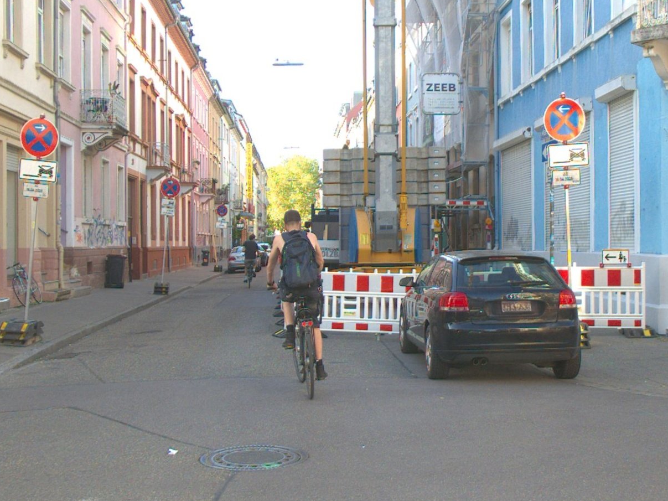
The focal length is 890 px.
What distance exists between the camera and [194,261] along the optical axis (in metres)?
53.4

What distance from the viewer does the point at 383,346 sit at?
1394cm

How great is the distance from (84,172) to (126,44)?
8.17 metres

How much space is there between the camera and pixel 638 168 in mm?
14861

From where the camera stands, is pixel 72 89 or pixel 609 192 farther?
pixel 72 89

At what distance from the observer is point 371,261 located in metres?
21.7

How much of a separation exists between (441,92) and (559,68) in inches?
236

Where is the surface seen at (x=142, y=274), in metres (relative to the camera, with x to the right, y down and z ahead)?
(-7.56, 0.89, 35.58)

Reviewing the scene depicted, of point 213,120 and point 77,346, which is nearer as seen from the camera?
point 77,346

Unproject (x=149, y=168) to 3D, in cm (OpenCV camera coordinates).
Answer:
(-766, -325, 3737)

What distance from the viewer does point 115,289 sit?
28065 millimetres

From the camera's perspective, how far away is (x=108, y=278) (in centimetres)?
2885

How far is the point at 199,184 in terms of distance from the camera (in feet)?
188

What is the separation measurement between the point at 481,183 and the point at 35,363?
1766 centimetres

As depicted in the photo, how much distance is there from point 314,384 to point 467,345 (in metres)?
1.74

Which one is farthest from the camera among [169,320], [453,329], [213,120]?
[213,120]

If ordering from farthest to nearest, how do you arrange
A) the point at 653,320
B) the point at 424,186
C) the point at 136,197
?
the point at 136,197 → the point at 424,186 → the point at 653,320

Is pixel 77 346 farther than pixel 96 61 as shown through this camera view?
No

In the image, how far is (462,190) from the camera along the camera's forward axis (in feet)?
102

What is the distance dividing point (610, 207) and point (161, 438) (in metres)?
11.3

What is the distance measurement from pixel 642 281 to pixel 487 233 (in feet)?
44.3

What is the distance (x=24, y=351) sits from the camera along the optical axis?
13499 millimetres

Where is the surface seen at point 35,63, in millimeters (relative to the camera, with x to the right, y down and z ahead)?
(-7078, -4228, 21377)
